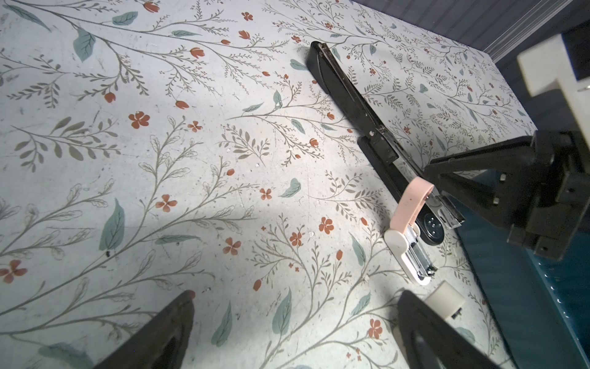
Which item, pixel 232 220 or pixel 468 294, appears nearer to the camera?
pixel 232 220

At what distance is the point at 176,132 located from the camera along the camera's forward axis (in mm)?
195

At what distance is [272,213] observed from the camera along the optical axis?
19.7 centimetres

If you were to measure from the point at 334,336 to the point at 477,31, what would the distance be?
83.3 centimetres

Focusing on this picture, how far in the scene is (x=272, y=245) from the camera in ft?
0.61

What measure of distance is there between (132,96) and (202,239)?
14.4 cm

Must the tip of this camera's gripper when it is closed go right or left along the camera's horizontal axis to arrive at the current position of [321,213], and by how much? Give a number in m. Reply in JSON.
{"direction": "right", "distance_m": 0.028}

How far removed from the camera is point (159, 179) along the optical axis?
17.4cm

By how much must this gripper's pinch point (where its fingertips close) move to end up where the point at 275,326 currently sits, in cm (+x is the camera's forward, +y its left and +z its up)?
(6.9, 1.5, -5.4)

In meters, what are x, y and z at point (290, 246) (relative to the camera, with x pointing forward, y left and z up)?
(0.191, 0.005, -0.053)

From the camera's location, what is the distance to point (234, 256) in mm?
172

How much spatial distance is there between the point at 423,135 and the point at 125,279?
400 mm

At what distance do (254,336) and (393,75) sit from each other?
41.9 cm

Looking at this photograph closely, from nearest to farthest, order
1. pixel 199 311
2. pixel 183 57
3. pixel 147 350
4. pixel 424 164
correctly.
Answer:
pixel 147 350
pixel 199 311
pixel 183 57
pixel 424 164

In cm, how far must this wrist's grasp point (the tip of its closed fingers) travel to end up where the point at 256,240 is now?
9.5

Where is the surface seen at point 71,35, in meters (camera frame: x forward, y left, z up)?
(0.195, 0.211, 0.131)

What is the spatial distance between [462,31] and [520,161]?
64.2cm

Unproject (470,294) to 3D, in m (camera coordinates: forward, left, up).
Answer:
(0.244, -0.207, -0.121)

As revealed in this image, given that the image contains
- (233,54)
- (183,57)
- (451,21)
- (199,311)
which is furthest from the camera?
(451,21)

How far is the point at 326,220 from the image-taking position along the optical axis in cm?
21.4

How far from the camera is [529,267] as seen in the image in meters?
0.20

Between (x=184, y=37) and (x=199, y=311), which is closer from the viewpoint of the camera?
(x=199, y=311)

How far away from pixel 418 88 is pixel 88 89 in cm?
47.1

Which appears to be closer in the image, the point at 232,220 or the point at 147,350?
the point at 147,350

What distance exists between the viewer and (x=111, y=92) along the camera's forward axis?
0.19 metres

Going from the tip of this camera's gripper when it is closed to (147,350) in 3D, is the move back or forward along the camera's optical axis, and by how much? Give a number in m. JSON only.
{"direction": "back", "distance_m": 0.028}

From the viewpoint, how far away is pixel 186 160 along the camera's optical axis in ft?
0.62
